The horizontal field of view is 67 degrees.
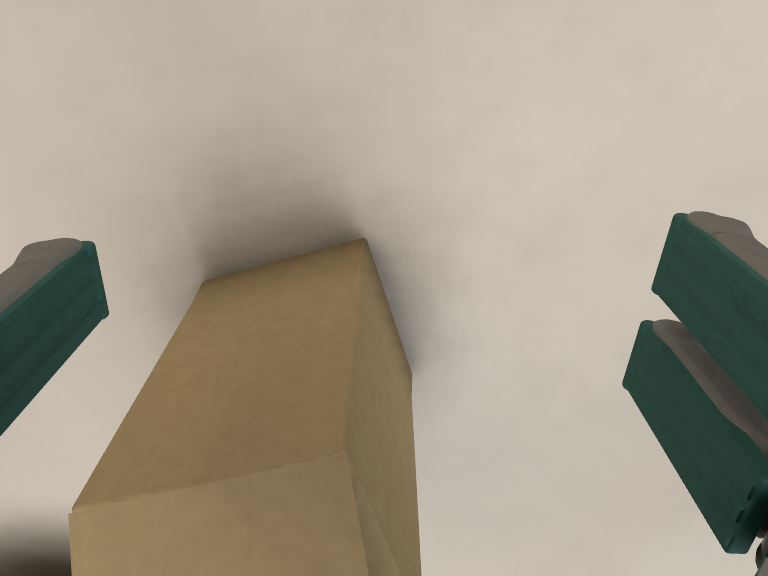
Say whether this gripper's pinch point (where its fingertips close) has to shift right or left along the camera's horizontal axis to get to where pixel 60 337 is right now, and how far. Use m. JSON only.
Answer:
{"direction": "left", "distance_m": 0.061}

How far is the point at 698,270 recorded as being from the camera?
0.364 ft

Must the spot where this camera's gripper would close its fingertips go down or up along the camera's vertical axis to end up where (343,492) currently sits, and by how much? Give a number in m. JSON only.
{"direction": "down", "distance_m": 0.049}

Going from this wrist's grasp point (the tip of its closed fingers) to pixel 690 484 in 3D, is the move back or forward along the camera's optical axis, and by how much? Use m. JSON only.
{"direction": "back", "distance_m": 0.021}

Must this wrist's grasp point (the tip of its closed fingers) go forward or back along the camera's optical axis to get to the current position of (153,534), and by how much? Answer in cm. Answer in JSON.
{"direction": "forward", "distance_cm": 1.9}

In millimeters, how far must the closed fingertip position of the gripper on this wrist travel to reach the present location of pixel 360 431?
51

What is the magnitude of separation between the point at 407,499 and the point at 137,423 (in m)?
0.092

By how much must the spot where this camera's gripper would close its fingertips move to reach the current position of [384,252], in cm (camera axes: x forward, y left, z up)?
(13.2, -0.2, 1.6)

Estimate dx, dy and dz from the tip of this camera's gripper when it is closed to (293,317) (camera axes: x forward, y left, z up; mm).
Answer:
(81, 31, -10)

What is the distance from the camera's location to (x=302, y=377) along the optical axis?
177 mm

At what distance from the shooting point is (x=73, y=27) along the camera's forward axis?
8.61 inches

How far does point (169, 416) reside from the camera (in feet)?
0.591

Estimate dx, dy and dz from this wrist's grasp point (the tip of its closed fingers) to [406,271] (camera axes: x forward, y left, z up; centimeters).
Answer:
(13.6, -1.2, 0.8)

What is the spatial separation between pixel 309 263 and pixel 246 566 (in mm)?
134

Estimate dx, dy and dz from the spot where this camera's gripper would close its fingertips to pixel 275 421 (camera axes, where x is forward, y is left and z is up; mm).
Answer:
(32, 28, -37)

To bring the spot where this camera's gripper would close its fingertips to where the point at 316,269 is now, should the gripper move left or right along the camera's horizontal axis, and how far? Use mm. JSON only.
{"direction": "left", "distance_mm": 26}

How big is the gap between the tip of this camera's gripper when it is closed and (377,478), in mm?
66

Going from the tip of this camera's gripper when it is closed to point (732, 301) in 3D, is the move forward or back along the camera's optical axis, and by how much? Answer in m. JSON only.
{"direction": "back", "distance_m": 0.030}

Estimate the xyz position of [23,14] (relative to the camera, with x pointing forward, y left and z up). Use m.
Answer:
(0.217, 0.134, 0.101)

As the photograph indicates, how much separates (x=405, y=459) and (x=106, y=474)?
3.97 inches
